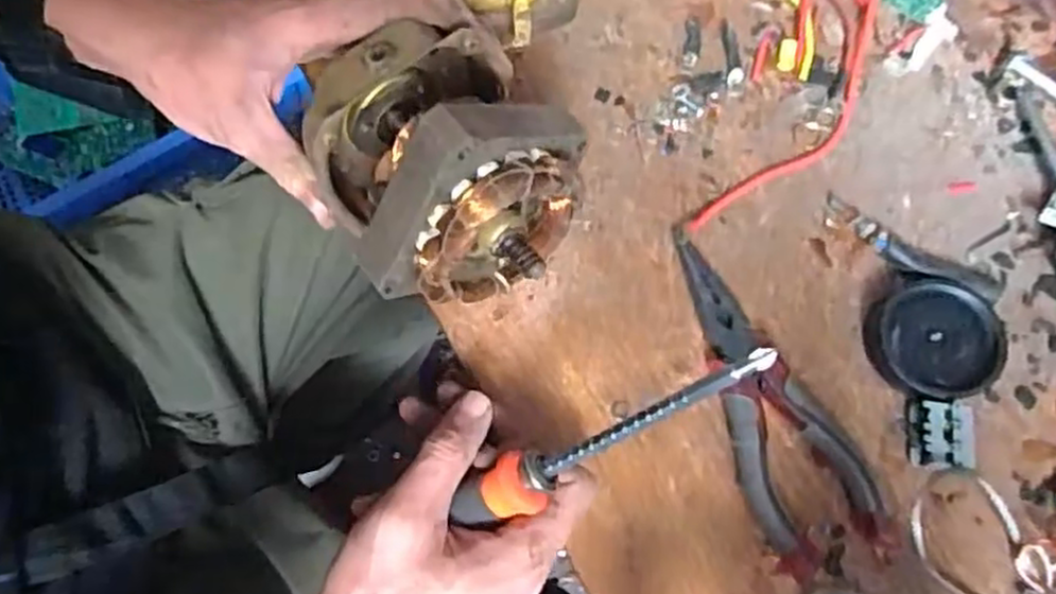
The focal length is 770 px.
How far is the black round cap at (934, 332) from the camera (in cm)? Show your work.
Endpoints: (862, 337), (1006, 337)
Real size ≈ 6.4 cm
Apparent size = 1006 − 862 = 144 px
Distance from the camera = focal length × real size ÷ apparent size = 770 × 6.4 ÷ 144 = 34.2 cm
